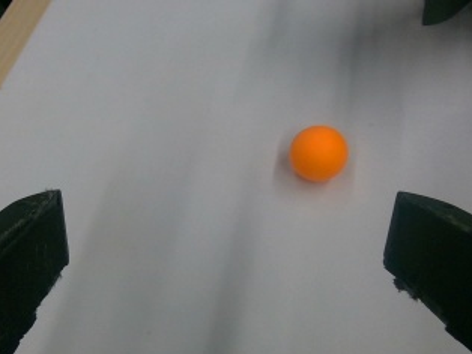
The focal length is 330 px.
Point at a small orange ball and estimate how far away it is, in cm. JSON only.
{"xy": [319, 153], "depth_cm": 22.1}
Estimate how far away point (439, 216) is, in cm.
6.9
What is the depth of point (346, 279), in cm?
21.9
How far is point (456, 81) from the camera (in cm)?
26.4
